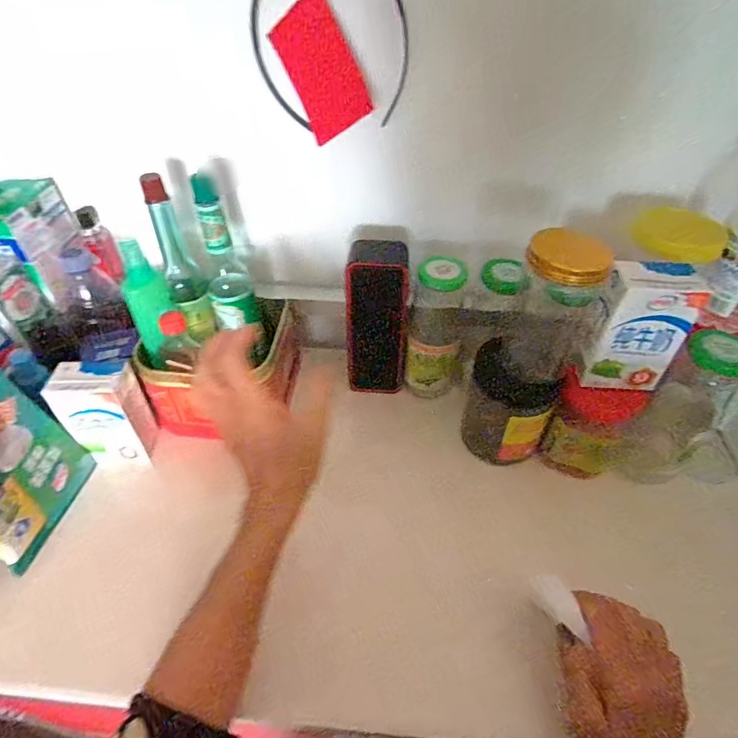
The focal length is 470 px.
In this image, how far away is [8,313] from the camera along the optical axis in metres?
0.46

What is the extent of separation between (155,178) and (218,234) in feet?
0.23

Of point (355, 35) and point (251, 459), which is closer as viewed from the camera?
point (251, 459)

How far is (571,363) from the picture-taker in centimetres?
42.1

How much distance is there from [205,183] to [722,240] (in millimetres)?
450

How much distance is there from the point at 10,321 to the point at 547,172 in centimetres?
56.0

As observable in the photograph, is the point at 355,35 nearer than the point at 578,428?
Yes

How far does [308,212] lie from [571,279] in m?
0.35

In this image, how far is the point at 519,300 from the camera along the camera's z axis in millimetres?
433

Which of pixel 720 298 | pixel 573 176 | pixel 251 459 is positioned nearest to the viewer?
pixel 251 459

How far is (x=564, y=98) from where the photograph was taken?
458 millimetres

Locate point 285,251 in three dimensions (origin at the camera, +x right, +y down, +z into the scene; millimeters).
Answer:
(-96, -135, 543)

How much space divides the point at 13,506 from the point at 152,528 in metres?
0.16

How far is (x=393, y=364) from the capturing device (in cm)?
52.0

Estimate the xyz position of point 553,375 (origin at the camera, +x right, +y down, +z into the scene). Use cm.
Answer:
(16.9, 0.6, 43.1)

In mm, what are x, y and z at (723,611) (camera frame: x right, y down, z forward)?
(336, 231, 447)

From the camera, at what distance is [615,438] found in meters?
0.46

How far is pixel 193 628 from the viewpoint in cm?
30.4

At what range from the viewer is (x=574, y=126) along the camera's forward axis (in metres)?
0.46

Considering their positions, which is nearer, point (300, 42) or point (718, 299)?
point (300, 42)

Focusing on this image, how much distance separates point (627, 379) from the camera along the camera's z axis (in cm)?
41.8

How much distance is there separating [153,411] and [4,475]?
0.14 meters

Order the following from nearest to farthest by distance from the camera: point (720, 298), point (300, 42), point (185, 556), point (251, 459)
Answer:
point (251, 459) → point (300, 42) → point (720, 298) → point (185, 556)
